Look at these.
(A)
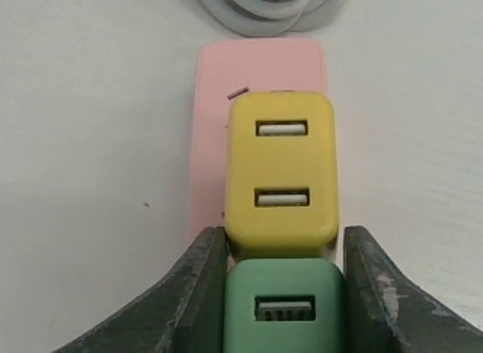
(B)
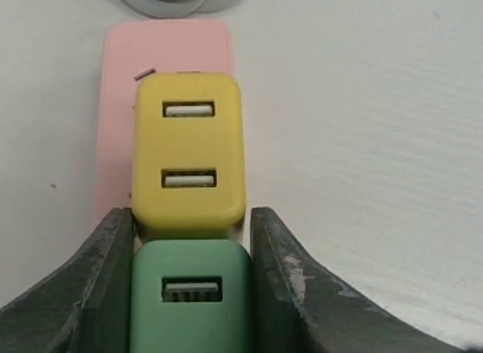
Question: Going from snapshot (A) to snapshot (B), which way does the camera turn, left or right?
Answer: right

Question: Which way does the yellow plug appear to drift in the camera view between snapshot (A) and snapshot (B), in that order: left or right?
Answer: left

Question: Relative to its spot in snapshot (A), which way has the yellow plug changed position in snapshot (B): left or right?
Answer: left

